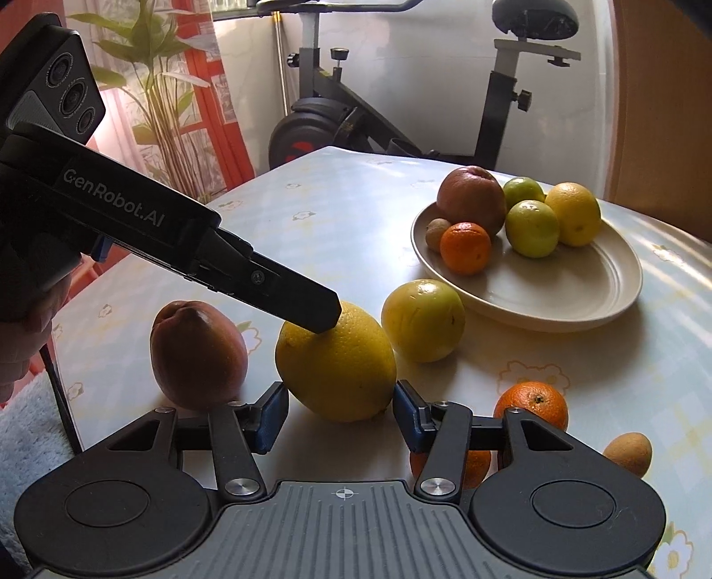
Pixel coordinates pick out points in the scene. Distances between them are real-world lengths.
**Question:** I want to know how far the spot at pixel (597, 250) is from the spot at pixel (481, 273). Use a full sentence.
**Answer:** The distance separating the spot at pixel (597, 250) and the spot at pixel (481, 273) is roughly 12 cm.

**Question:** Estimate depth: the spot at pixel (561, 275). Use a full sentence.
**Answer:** The camera sees the spot at pixel (561, 275) at a depth of 22 cm.

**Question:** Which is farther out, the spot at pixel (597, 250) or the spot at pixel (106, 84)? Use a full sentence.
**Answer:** Comparing how far the spot at pixel (597, 250) and the spot at pixel (106, 84) are from the camera, the farther is the spot at pixel (106, 84).

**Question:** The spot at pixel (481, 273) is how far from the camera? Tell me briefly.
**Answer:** The depth of the spot at pixel (481, 273) is 23 cm.

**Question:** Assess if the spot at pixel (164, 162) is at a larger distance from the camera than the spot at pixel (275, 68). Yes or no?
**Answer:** no

